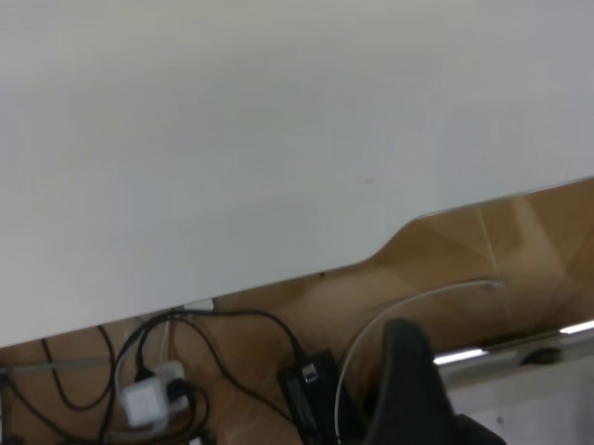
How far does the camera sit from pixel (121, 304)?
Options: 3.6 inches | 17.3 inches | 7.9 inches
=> 17.3 inches
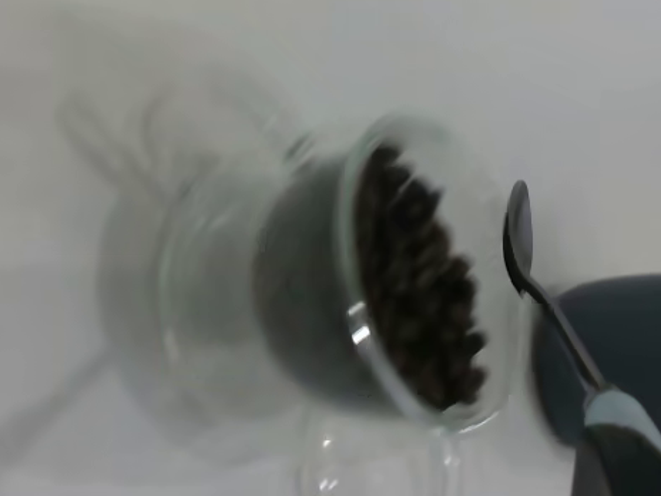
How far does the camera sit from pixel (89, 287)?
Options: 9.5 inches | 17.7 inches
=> 9.5 inches
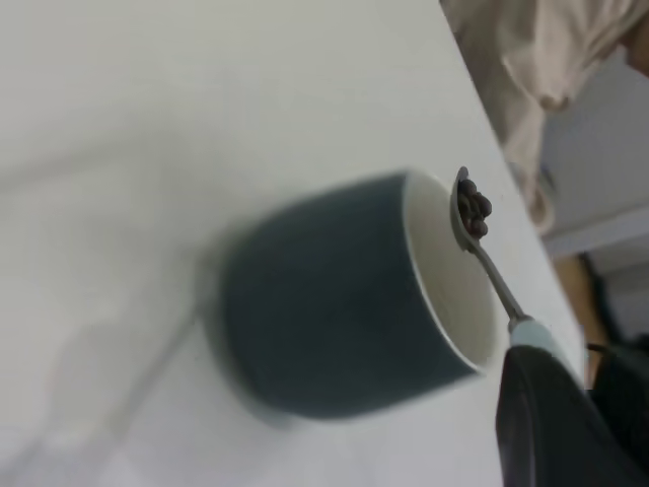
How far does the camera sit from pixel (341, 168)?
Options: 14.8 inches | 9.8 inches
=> 14.8 inches
